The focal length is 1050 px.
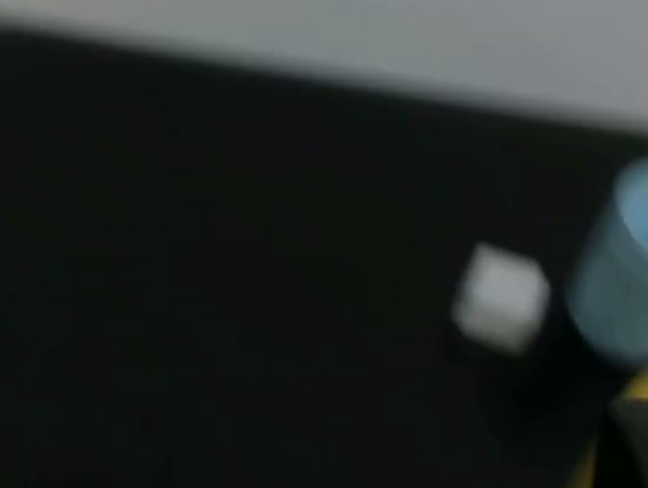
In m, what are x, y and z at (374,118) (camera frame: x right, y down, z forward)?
(0.031, -0.077, 0.646)

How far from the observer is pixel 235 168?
59.1 cm

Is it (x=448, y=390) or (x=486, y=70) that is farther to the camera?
(x=486, y=70)

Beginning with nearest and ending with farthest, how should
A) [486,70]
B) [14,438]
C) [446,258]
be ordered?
[14,438] → [446,258] → [486,70]

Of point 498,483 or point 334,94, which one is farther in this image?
point 334,94

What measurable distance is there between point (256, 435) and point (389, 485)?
6.3 cm

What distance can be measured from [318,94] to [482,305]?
0.193 m

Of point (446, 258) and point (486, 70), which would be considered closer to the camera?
point (446, 258)

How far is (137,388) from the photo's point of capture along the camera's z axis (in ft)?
1.570

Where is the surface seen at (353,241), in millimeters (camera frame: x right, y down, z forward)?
(16, -1, 570)

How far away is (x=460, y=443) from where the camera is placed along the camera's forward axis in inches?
19.50

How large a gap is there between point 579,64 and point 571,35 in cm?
2.6

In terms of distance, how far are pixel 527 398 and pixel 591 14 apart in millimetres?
256

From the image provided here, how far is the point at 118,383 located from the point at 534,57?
35.2 centimetres

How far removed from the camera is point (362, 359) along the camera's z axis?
51.6 centimetres

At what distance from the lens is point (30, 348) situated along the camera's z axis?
0.481m

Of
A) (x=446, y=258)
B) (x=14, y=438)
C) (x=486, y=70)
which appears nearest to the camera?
(x=14, y=438)

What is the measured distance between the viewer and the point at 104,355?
0.486 m

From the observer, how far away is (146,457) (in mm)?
456

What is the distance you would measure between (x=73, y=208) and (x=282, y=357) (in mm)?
138

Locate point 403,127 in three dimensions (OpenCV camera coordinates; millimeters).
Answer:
(49, -72, 645)

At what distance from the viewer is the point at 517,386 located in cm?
52.5

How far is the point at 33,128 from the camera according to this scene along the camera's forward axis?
0.579 metres
